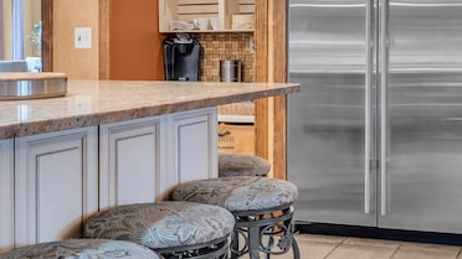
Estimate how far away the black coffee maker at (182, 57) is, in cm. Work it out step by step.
Edges: (182, 33), (182, 80)
Actual size: about 34.5 cm
Apparent size = 80 - 33 = 47 px
Focal length: about 710 px
Depth = focal length * actual size / apparent size = 710 * 34.5 / 47 = 521.2 cm
